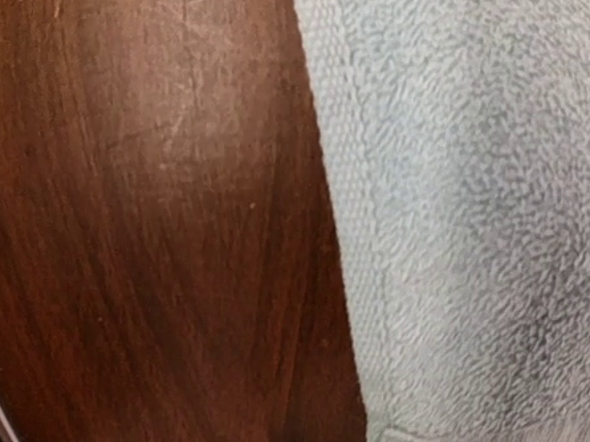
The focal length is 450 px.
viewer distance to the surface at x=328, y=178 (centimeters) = 8.1
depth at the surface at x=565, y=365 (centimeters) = 8.8
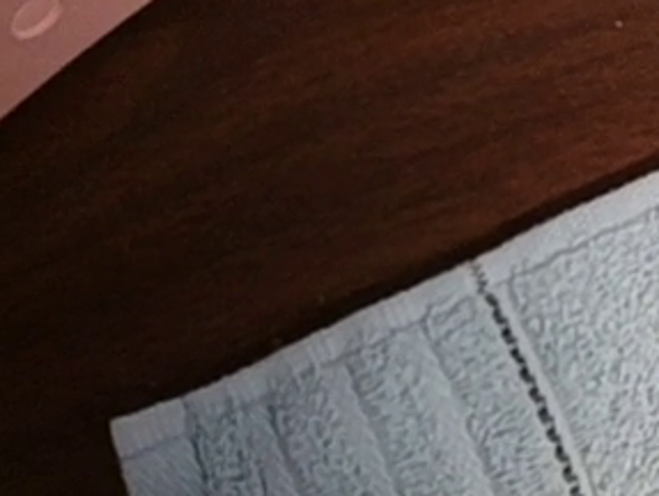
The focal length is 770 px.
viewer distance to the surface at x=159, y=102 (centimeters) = 13.9
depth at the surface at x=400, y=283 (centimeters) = 13.0
